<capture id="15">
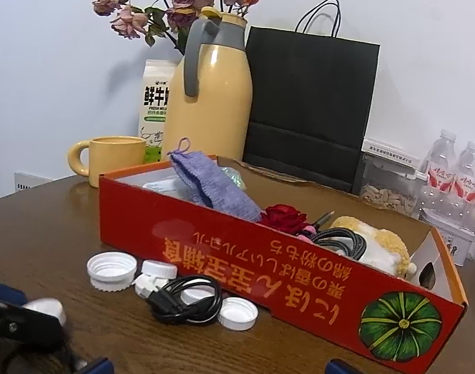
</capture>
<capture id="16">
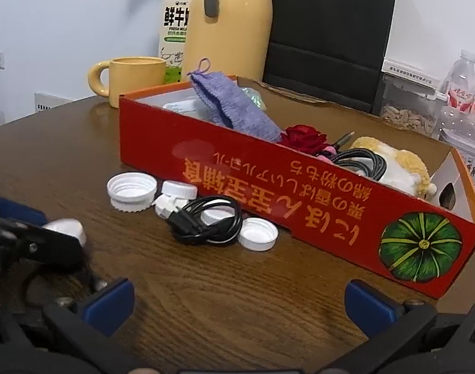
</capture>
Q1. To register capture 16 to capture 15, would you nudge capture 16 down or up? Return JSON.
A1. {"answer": "down"}

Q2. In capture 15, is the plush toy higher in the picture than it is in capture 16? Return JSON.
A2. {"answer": "no"}

